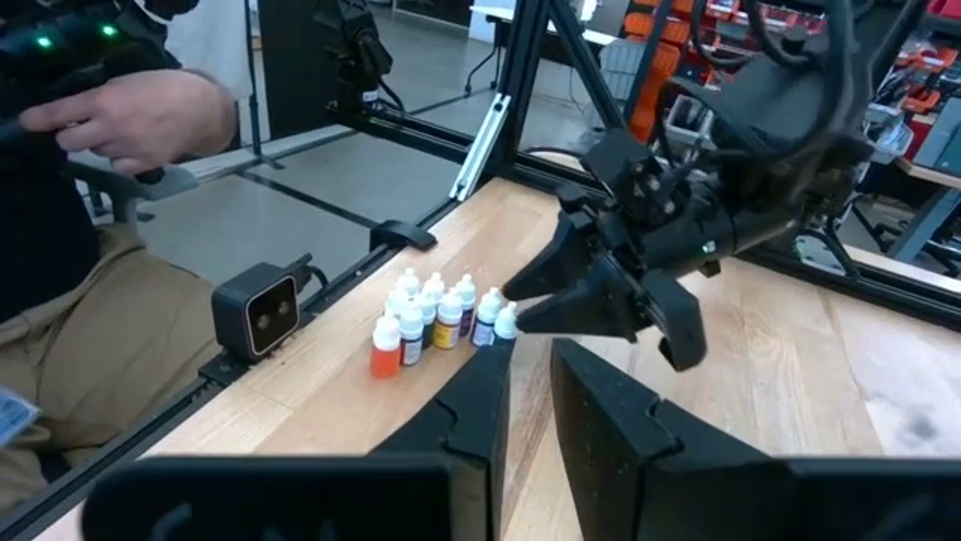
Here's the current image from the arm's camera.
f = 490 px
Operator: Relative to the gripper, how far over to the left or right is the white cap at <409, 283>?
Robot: Left 6.4 centimetres
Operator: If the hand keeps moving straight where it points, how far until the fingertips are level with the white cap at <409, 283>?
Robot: 22.9 centimetres
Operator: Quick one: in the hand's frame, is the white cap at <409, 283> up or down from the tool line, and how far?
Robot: Down 7.4 centimetres
